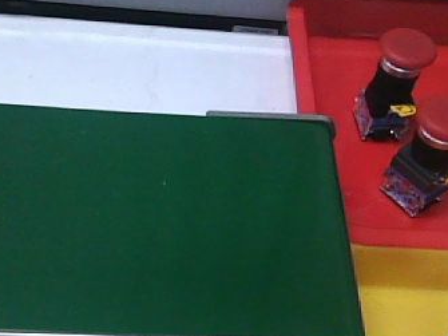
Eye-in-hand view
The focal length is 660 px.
Edge to edge, the red-capped button located at (407, 46) spans 3.5 cm.
